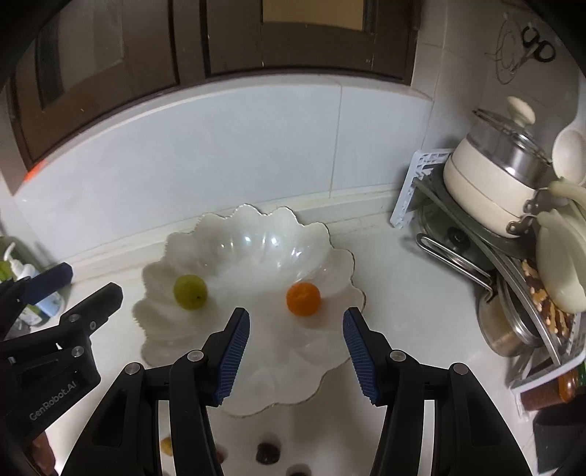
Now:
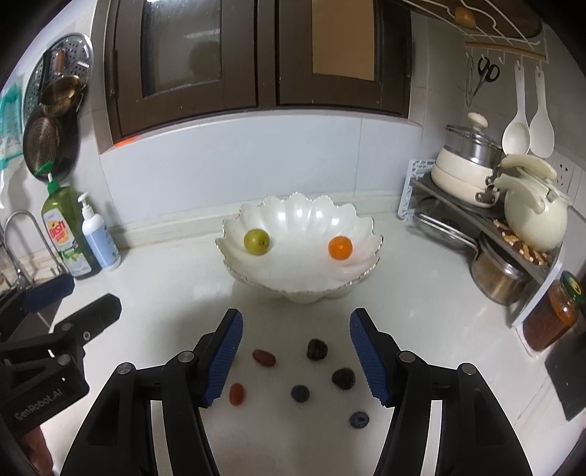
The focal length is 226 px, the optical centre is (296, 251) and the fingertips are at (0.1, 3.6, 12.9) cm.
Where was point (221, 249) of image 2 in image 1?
[140, 319]
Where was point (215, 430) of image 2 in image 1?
out of view
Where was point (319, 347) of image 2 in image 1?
[268, 454]
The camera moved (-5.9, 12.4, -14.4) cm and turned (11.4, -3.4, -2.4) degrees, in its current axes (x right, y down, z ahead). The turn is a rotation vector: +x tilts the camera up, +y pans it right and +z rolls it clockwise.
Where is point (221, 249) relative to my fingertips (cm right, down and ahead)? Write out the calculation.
Match in image 1: (140, 319)
Lens distortion: too large to triangulate
Estimated depth ≈ 35.3 cm
Right of the camera ≈ -12.1 cm
Down from the camera ≈ -0.4 cm
Offset = (right, down, depth) - fingertips = (-12.1, -0.4, 35.3) - (0.1, 3.6, 12.9) = (-12.2, -4.0, 22.4) cm
If I closed now, would that point be between the fingertips? no
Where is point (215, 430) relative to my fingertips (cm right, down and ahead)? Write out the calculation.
Match in image 1: out of view, so can't triangulate
Estimated depth ≈ 19.1 cm
Right of the camera ≈ -9.5 cm
Down from the camera ≈ 21.0 cm
Offset = (right, down, depth) - fingertips = (-9.5, 21.0, 19.1) - (0.1, 3.6, 12.9) = (-9.6, 17.4, 6.2) cm
If I closed now, would that point be between the fingertips? no
